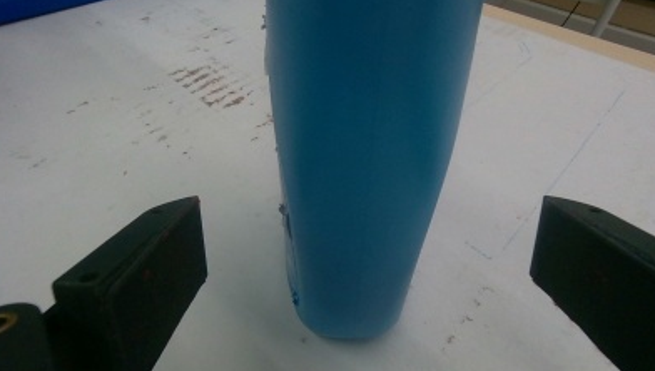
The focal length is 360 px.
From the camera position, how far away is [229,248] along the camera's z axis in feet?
0.514

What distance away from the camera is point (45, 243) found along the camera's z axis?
0.163 meters

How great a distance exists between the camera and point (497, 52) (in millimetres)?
267

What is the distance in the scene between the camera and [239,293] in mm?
143

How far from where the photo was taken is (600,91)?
0.753ft

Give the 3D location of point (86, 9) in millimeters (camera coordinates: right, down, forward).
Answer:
(-222, -162, 339)

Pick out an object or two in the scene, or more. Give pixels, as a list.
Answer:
- bottle (370, 141)

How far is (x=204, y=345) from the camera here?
5.13 inches

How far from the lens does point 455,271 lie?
0.147 meters

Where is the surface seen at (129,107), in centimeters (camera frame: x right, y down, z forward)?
(-12.3, -4.8, 22.8)

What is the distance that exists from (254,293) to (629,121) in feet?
0.751

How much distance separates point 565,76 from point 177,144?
0.832ft

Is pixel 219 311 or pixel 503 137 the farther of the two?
pixel 503 137

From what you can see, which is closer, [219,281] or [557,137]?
[219,281]

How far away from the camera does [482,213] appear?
0.544ft

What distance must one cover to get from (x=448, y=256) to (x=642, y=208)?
100mm

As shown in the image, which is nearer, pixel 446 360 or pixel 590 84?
pixel 446 360

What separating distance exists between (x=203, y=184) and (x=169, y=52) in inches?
5.68
